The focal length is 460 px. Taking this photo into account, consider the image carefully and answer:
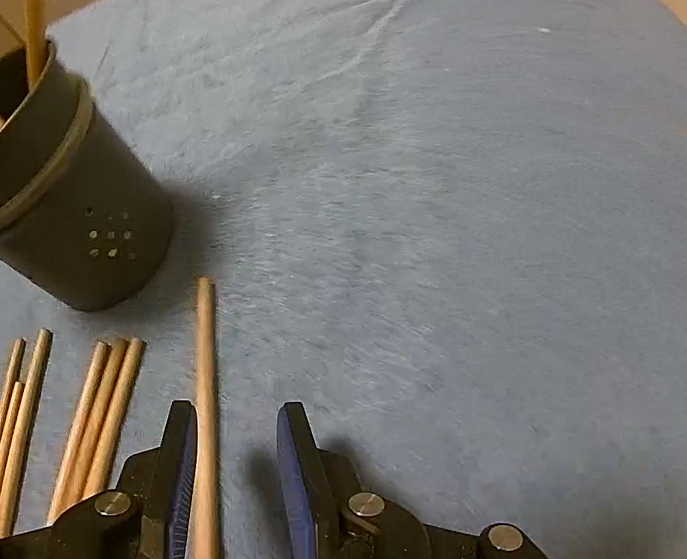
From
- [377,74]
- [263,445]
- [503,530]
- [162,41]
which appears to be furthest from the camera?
[162,41]

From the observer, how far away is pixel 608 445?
124 millimetres

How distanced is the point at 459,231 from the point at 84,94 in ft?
0.487

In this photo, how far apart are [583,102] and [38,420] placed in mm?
291

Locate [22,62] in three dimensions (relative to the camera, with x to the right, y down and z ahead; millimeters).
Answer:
(-119, -89, 134)

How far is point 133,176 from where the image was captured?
0.172 m

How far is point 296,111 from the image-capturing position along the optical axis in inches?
8.58

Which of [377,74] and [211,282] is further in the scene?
[377,74]

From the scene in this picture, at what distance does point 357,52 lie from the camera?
23.1 centimetres

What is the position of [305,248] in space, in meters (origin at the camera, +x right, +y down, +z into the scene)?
(-0.015, -0.012, 0.180)

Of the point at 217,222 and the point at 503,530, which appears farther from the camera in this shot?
the point at 217,222

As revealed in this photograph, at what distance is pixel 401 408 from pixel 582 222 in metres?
0.098

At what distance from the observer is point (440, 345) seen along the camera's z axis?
151 mm

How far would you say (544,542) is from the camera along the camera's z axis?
0.376ft

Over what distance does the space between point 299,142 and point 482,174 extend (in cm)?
8.4

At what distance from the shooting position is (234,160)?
0.211 meters

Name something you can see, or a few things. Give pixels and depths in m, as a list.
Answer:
- holder [61, 220]: 0.140 m
- cloth [466, 190]: 0.177 m

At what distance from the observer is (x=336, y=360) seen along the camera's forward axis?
15.6 cm
